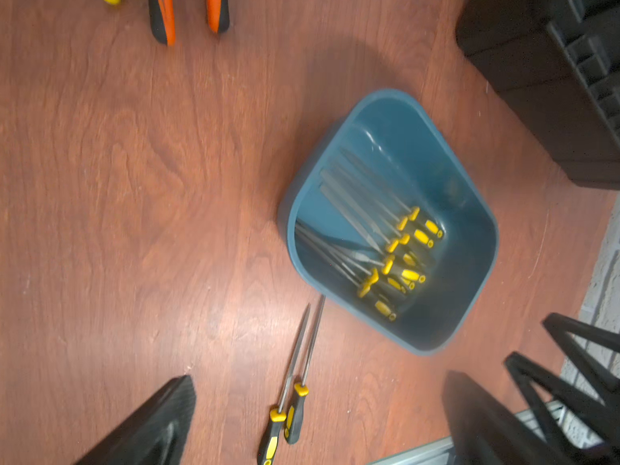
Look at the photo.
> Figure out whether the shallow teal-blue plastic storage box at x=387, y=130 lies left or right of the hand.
right
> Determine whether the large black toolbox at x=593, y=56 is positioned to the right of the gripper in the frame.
Yes
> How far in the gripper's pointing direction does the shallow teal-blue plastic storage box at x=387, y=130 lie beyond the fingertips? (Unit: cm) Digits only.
21
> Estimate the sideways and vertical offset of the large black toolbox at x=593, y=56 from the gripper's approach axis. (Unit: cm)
24 to the right / 11 up
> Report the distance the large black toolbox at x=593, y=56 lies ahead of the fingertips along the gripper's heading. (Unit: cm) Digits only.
22
